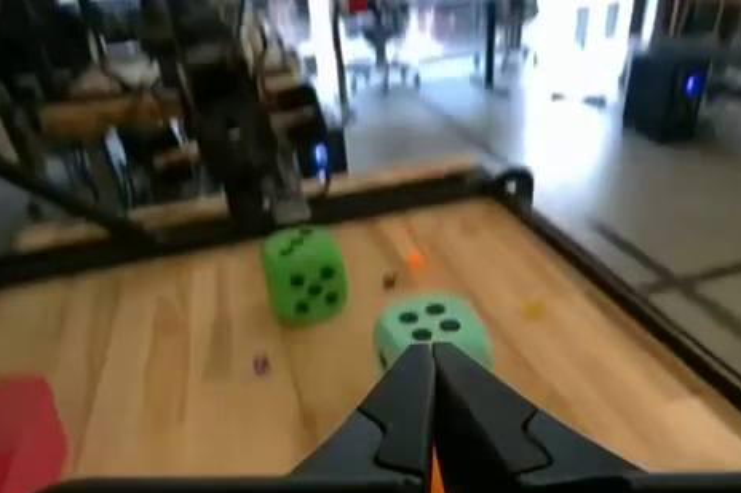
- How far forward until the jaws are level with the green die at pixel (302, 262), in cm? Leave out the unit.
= 40.8
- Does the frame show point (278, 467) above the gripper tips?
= no
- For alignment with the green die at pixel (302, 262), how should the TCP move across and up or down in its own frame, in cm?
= left 10.0, down 10.9
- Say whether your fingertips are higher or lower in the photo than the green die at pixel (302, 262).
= lower
